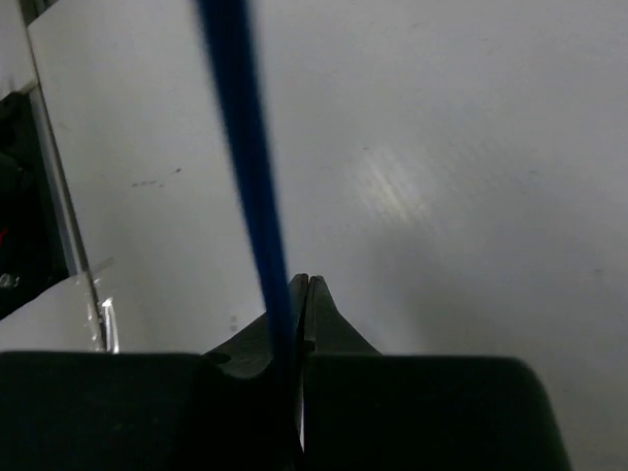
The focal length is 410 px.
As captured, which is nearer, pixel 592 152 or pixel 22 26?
pixel 592 152

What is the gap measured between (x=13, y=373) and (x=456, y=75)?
0.24m

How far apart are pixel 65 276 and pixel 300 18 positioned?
24.7 cm

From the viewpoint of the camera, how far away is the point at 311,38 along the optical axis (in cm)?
27.4

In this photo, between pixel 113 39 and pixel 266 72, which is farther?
pixel 113 39

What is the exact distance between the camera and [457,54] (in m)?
0.23

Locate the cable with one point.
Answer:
(243,143)

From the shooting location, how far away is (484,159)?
20.9cm

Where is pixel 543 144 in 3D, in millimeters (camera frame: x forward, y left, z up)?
(200, -116, 46)

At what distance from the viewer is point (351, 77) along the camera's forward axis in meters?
0.25

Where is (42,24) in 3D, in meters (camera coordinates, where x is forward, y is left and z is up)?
(0.399, 0.266, 0.207)

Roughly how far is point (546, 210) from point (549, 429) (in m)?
0.19

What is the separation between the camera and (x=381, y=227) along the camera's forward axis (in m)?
0.22

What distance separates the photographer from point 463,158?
21.3cm

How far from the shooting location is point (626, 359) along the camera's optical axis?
16.4cm

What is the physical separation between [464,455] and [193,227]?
0.829 ft

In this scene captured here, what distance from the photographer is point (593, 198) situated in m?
0.18

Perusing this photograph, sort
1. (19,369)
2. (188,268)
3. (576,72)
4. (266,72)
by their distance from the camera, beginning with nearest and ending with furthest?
(19,369), (576,72), (188,268), (266,72)
